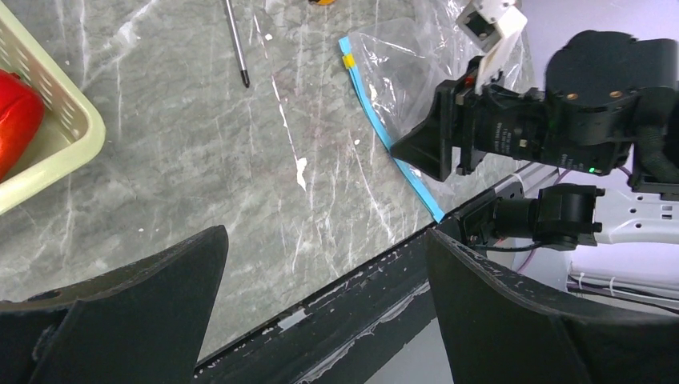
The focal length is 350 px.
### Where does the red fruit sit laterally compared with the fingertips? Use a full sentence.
The horizontal offset in the image from the tool tip to the red fruit is 16.5 cm left.

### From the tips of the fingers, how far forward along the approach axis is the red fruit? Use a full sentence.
Along where the gripper points, the separation between its tips and the red fruit is 7.0 cm.

